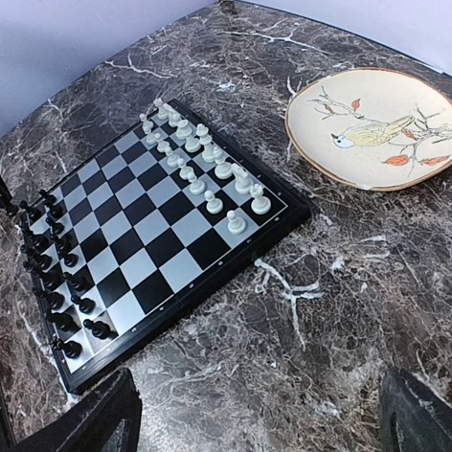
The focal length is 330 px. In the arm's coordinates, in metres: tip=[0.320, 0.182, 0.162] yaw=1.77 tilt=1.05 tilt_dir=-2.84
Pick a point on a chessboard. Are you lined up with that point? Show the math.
Chessboard: at (146, 229)
Spot straight below the gripper: (297, 406)
Error right in the picture ≈ -0.140 m
Error up in the picture ≈ 0.164 m
Picture right, in the arm's axes = (cos(yaw), sin(yaw)) = (cos(1.77), sin(1.77)) = (-0.198, 0.980)
Picture up, in the arm's axes = (-sin(yaw), cos(yaw)) = (-0.980, -0.198)
Move = error right · picture right + error up · picture up = -0.140 · (-0.198, 0.980) + 0.164 · (-0.980, -0.198) = (-0.133, -0.170) m
Target = tip + move = (0.320, 0.182) + (-0.133, -0.170) = (0.187, 0.012) m
Length of the move = √((-0.133)² + (-0.170)²) = 0.216 m
Lined up (within 0.02 m)? 0.216 ≥ 0.02, so no
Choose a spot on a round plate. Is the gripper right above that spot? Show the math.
Round plate: at (378, 130)
Spot straight below the gripper: (297, 406)
Error right in the picture ≈ 0.108 m
Error up in the picture ≈ 0.262 m
Picture right, in the arm's axes = (cos(yaw), sin(yaw)) = (cos(1.77), sin(1.77)) = (-0.198, 0.980)
Picture up, in the arm's axes = (-sin(yaw), cos(yaw)) = (-0.980, -0.198)
Move = error right · picture right + error up · picture up = 0.108 · (-0.198, 0.980) + 0.262 · (-0.980, -0.198) = (-0.278, 0.054) m
Target = tip + move = (0.320, 0.182) + (-0.278, 0.054) = (0.042, 0.236) m
Length of the move = √((-0.278)² + 0.054²) = 0.283 m
Lined up (within 0.02 m)? 0.283 ≥ 0.02, so no
